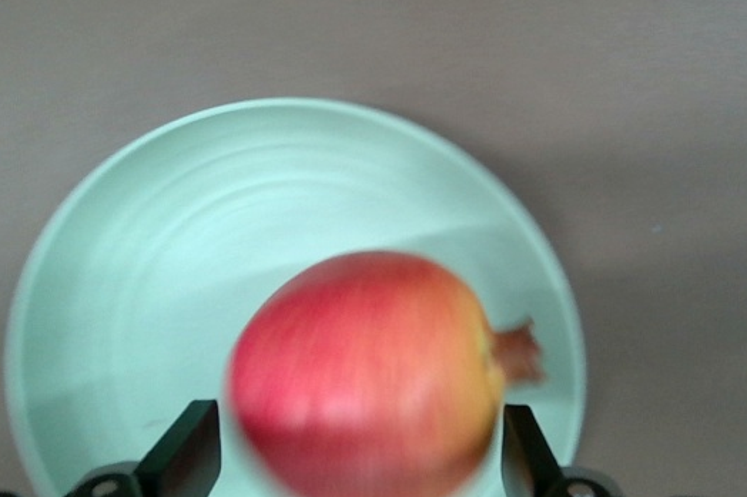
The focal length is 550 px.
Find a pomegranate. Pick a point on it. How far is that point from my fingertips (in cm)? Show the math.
Where the fingertips would meet: at (365, 420), depth ≈ 16.4 cm
Pomegranate: at (371, 375), depth ≈ 12.9 cm
Ahead = object depth - fingertip depth = 12.9 - 16.4 = -3.5 cm
Right of the fingertips ≈ 0.4 cm
Down from the fingertips ≈ -2.4 cm
Distance = √(ahead² + right² + down²) = √((-3.5)² + 0.4² + (-2.4)²) = 4.3 cm
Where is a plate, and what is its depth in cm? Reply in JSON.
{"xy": [143, 262], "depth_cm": 23.1}
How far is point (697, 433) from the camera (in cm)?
24.5
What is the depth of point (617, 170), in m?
0.232
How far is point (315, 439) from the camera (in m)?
0.126
